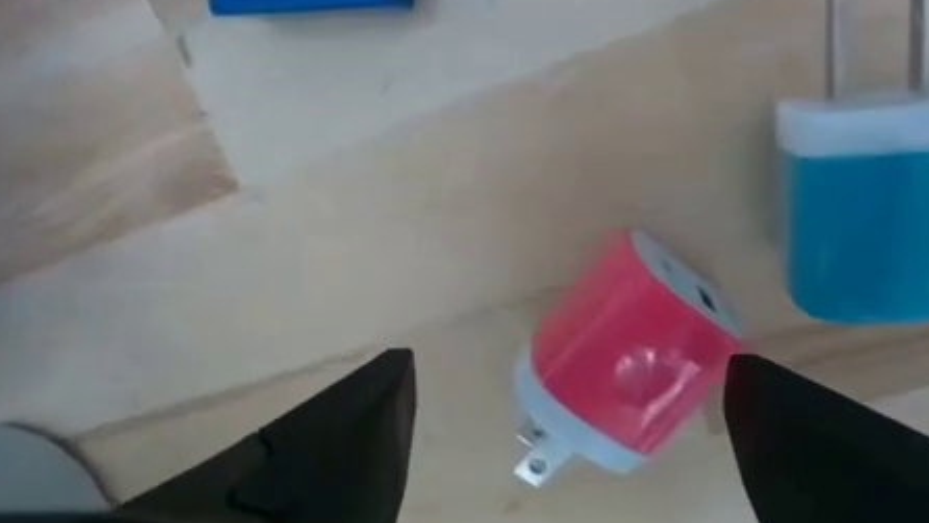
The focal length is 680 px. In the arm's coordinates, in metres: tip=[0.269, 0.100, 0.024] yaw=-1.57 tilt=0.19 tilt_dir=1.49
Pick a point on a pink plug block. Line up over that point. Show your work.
Pink plug block: pixel (630, 369)
Where the gripper would land: (579, 354)
Error right in the image ≈ 0.009 m
Error up in the image ≈ -0.002 m
Image right, in the arm's axes = (cos(yaw), sin(yaw)) = (cos(-1.57), sin(-1.57)) = (0.001, -1.000)
Image up, in the arm's axes = (-sin(yaw), cos(yaw)) = (1.000, 0.001)
Move = error right · image right + error up · image up = 0.009 · (0.001, -1.000) + (-0.002) · (1.000, 0.001) = (-0.002, -0.009) m
New position = tip + move = (0.269, 0.100) + (-0.002, -0.009) = (0.267, 0.091) m
Distance to move = √((-0.002)² + (-0.009)²) = 0.009 m
Lined up before moving (within 0.02 m)? 0.009 < 0.02, so yes
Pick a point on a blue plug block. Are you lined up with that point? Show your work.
Blue plug block: pixel (884, 198)
Where the gripper would land: (579, 354)
Error right in the image ≈ 0.045 m
Error up in the image ≈ 0.030 m
Image right, in the arm's axes = (cos(yaw), sin(yaw)) = (cos(-1.57), sin(-1.57)) = (0.001, -1.000)
Image up, in the arm's axes = (-sin(yaw), cos(yaw)) = (1.000, 0.001)
Move = error right · image right + error up · image up = 0.045 · (0.001, -1.000) + 0.030 · (1.000, 0.001) = (0.030, -0.045) m
New position = tip + move = (0.269, 0.100) + (0.030, -0.045) = (0.299, 0.055) m
Distance to move = √(0.030² + (-0.045)²) = 0.054 m
Lined up (within 0.02 m)? 0.054 ≥ 0.02, so no
